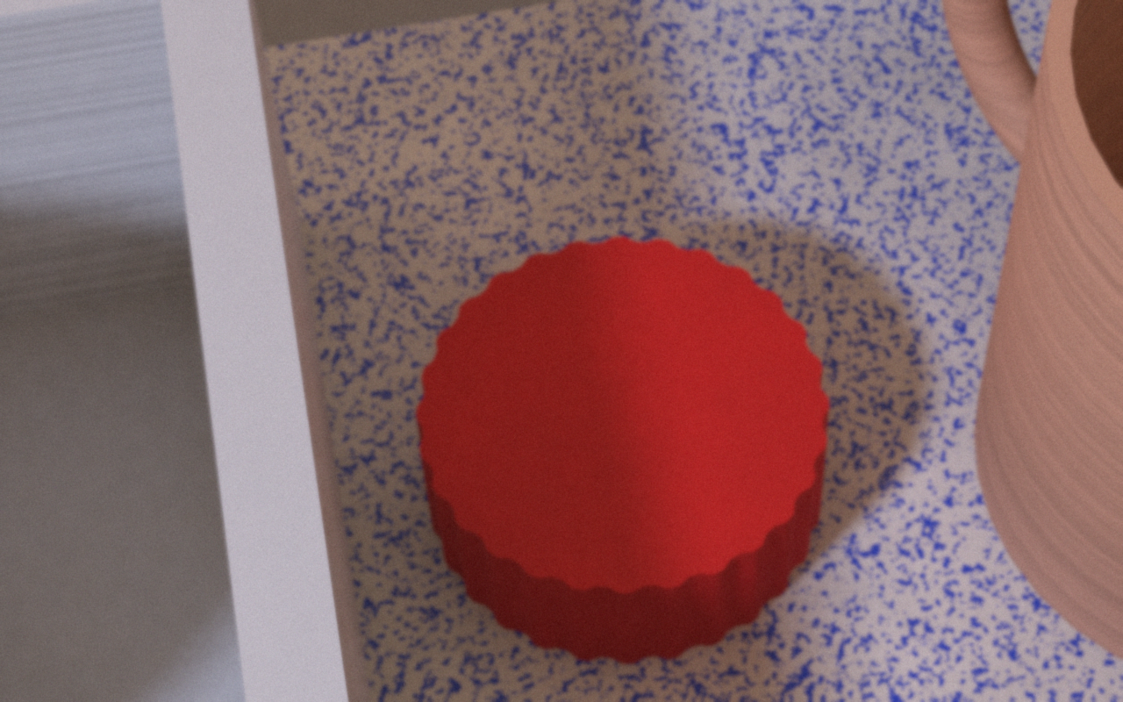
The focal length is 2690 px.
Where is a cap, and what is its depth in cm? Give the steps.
Position in the image: (624, 448)
Edge pixels: (605, 657), (634, 241)
Span in pixels = √((634 - 605)² + (657 - 241)²) = 417 px
Actual span ≈ 6.3 cm
Depth = focal length × actual span / span in pixels = 2690 × 6.3 / 417 = 40.6 cm
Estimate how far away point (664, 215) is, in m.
0.439
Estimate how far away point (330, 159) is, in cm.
44.7
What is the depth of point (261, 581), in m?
0.322
